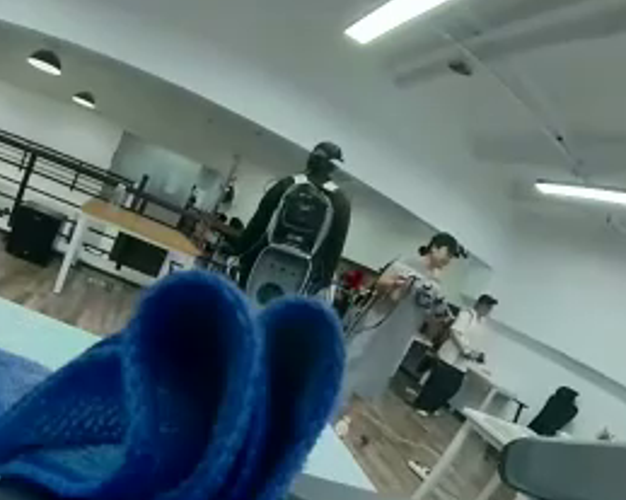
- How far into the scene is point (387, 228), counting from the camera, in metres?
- Roughly 5.268 metres.
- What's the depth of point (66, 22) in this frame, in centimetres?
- Point (66, 22) sits about 261.6 centimetres away.
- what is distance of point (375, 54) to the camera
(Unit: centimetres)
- Depth: 399.4 centimetres.
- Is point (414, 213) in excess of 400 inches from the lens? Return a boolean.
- false
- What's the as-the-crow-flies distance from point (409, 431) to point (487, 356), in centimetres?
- Around 222.7 centimetres, point to point.
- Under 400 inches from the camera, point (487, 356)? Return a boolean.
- true
